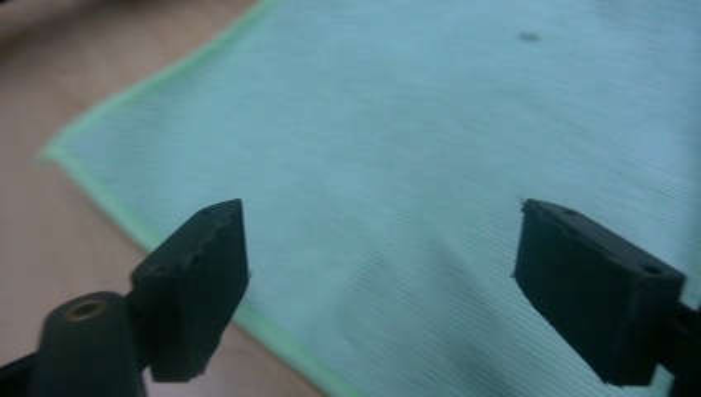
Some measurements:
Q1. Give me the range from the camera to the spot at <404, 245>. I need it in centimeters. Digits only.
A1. 14.3

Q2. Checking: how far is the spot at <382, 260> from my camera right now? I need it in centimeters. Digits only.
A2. 14.1

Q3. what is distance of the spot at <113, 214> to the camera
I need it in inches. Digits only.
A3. 6.6

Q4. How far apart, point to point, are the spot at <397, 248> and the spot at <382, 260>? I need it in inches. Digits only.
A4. 0.3

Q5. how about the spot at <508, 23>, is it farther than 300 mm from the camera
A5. Nope.

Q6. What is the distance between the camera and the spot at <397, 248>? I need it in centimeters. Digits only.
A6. 14.3

